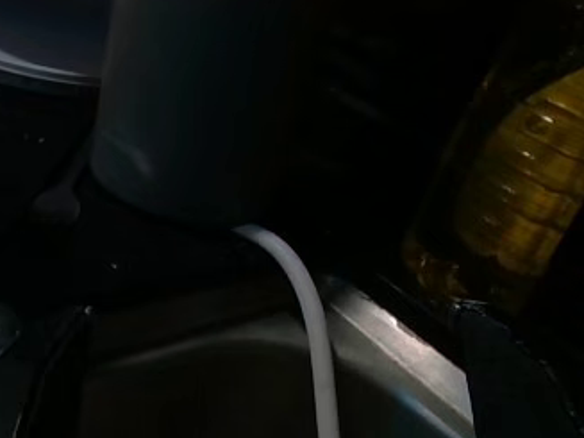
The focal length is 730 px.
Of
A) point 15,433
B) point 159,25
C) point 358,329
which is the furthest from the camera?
point 358,329

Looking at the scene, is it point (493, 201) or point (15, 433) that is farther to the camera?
point (493, 201)

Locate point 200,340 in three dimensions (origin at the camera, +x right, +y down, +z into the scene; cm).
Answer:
(-4.6, 6.1, 36.3)

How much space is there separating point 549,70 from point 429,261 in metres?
0.12

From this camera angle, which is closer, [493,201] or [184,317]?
[184,317]

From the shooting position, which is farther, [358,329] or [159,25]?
[358,329]

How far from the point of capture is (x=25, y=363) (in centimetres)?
8.4

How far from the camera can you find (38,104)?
0.47m

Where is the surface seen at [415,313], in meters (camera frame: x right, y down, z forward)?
(0.067, 0.052, 0.406)

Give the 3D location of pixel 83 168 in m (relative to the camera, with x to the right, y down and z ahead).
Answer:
(-0.122, -0.030, 0.411)

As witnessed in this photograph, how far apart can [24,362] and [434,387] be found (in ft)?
1.02

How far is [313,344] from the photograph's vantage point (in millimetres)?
372

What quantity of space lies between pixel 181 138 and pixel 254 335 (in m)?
0.11

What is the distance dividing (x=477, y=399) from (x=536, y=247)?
1.020 ft

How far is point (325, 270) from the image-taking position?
0.42m

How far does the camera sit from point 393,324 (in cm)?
39.8

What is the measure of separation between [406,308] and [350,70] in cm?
17.8

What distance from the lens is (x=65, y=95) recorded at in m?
0.49

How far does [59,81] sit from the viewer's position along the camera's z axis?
18.93 inches

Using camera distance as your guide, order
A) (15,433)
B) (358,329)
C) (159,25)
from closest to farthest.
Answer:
(15,433), (159,25), (358,329)

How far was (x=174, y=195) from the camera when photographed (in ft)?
1.24

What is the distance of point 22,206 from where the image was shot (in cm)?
35.7

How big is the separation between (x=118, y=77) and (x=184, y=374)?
0.16m
